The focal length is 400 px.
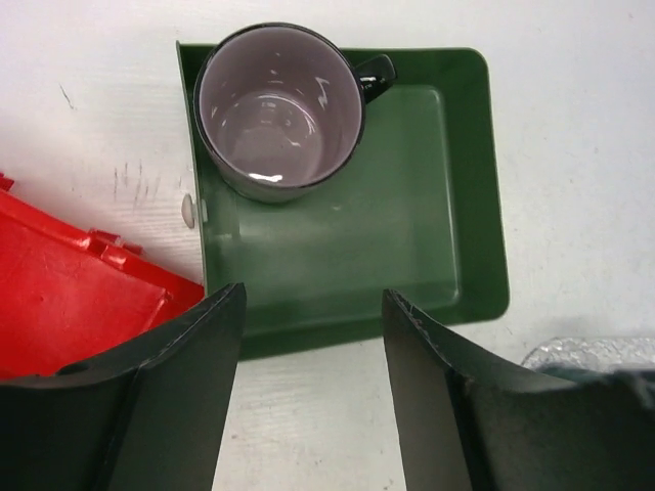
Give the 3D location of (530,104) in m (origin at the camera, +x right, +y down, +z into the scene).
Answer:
(0.176, -0.124, 0.341)

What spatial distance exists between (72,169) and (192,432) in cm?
24.0

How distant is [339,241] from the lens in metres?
0.301

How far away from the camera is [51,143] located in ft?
0.866

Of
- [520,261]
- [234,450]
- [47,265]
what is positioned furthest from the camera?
[520,261]

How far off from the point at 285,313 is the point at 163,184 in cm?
12.5

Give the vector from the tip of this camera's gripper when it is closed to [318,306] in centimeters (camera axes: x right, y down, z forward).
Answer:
(0.0, 2.4, 14.8)

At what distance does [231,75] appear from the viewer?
9.01 inches

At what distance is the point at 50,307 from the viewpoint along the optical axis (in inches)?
10.18

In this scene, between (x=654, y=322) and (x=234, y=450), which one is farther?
(x=654, y=322)

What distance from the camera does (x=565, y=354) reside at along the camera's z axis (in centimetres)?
34.3

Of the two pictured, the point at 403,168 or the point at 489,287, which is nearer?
the point at 489,287

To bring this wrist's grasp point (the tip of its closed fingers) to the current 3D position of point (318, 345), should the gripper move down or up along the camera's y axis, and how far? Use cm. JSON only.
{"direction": "down", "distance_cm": 4.5}

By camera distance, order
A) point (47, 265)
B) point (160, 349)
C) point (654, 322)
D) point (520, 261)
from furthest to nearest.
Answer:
point (654, 322) → point (520, 261) → point (47, 265) → point (160, 349)

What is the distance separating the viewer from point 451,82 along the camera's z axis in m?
0.297

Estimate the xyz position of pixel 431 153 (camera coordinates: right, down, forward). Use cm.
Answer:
(8.4, -7.6, 31.8)

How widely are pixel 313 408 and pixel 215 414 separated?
19.9cm

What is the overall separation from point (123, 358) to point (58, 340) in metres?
0.224

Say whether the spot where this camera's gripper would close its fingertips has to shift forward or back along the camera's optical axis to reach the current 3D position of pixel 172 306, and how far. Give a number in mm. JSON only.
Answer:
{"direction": "forward", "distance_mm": 91}

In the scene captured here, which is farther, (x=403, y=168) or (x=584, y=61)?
(x=584, y=61)

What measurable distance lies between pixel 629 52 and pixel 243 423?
1.512 feet

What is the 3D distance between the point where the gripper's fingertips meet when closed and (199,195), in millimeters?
105

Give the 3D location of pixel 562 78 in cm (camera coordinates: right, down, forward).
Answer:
(20.7, -15.0, 34.8)

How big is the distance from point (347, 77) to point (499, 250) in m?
0.153

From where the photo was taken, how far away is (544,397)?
0.041m

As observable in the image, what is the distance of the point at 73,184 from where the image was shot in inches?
10.48

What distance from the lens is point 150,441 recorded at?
0.241ft
